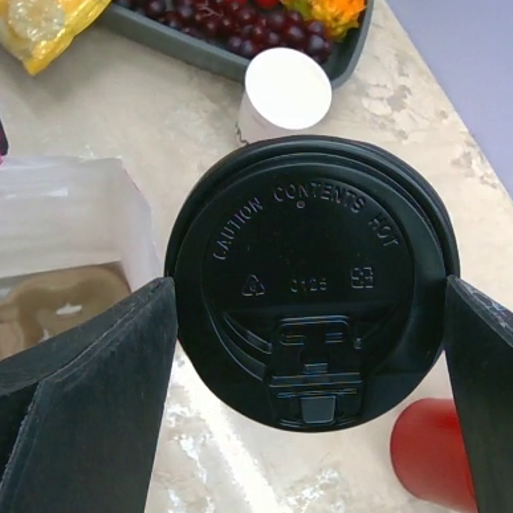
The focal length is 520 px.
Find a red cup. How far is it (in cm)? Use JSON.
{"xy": [438, 457], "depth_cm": 47.9}
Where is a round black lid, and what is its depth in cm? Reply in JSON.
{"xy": [312, 252], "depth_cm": 14.2}
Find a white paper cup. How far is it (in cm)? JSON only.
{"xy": [288, 89], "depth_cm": 51.4}
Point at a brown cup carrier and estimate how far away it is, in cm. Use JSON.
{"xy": [0, 312], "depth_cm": 46.7}
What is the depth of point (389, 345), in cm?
14.6
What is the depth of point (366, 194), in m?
0.139
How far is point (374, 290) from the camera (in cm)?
14.4
